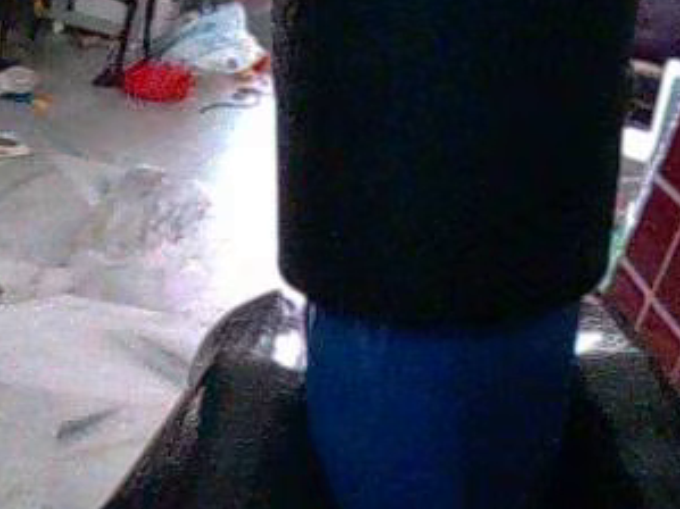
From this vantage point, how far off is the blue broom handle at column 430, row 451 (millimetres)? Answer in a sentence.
The camera is separated from the blue broom handle at column 430, row 451 by 62 mm.
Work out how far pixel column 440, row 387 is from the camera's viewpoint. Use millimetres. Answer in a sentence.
Relative to the camera, pixel column 440, row 387 sits at a depth of 61 mm.
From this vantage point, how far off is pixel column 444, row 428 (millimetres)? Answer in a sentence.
The depth of pixel column 444, row 428 is 61 mm.
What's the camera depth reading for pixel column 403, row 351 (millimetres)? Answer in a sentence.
As far as I can tell, pixel column 403, row 351 is 60 mm from the camera.
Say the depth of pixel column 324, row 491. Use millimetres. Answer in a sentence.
Seen from the camera, pixel column 324, row 491 lies at a depth of 65 mm.
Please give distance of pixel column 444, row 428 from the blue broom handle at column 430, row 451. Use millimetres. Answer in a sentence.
The direct distance between pixel column 444, row 428 and the blue broom handle at column 430, row 451 works out to 2 mm.
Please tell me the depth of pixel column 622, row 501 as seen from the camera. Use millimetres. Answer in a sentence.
Relative to the camera, pixel column 622, row 501 sits at a depth of 61 mm.
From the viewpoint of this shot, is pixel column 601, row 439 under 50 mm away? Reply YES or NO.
NO
